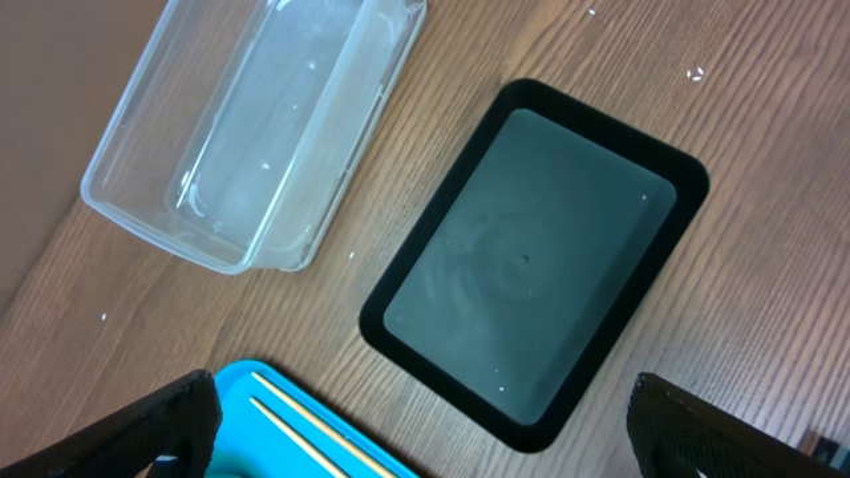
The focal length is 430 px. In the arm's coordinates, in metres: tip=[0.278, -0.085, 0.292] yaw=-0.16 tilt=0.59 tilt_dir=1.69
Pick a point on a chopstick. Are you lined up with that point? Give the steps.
Chopstick: at (311, 450)
Going straight down, the gripper lands at: (483, 321)
Gap right in the image ≈ -0.159 m
Gap up in the image ≈ -0.123 m
Image right, in the arm's axes = (cos(yaw), sin(yaw)) = (cos(-0.16), sin(-0.16)) = (0.987, -0.159)
Image up, in the arm's axes = (-sin(yaw), cos(yaw)) = (0.159, 0.987)
Move = gap right × image right + gap up × image up = -0.159 × (0.987, -0.159) + (-0.123) × (0.159, 0.987) = (-0.176, -0.096) m
New position = tip + move = (0.278, -0.085) + (-0.176, -0.096) = (0.102, -0.181) m
Length of the move = √((-0.176)² + (-0.096)²) = 0.200 m
Lined up (within 0.02 m)? 0.200 ≥ 0.02, so no
